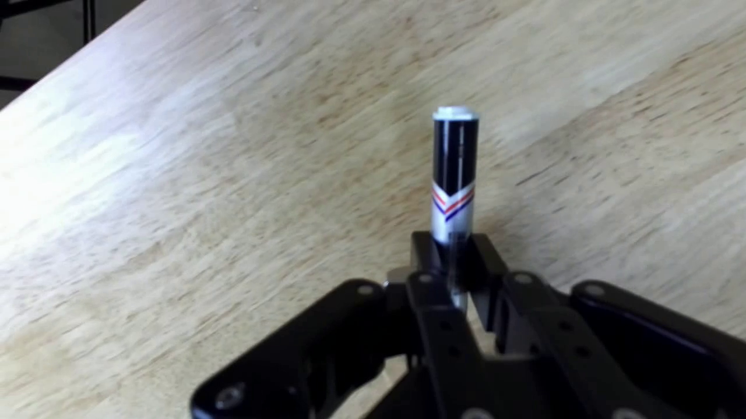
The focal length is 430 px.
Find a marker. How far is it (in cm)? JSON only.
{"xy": [454, 118], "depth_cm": 14.2}
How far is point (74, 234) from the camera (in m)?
0.204
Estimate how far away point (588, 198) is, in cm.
18.6
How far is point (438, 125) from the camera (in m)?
0.146
